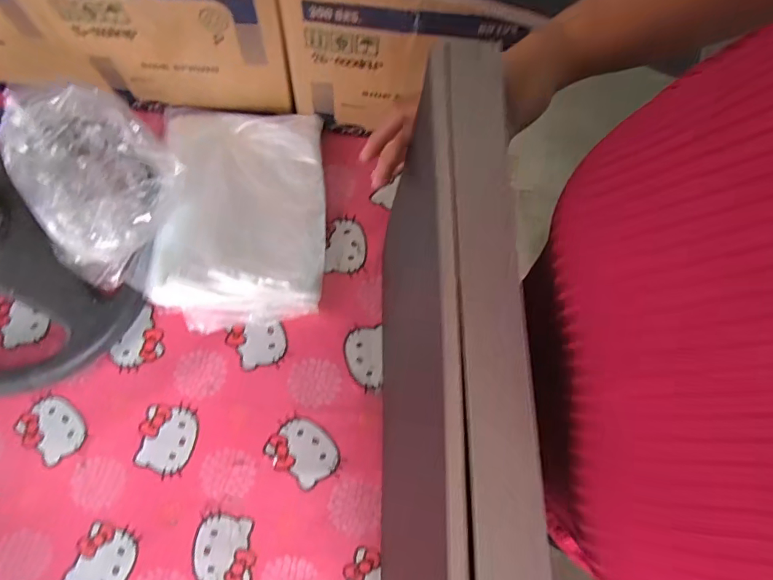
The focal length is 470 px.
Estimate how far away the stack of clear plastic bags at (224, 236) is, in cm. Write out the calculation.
Endpoints: (227, 113), (227, 329)
Real size ~ 29.4 cm
Apparent size = 329 - 113 = 216 px
Distance from the camera = focal length * real size / apparent size = 470 * 29.4 / 216 = 64.0 cm
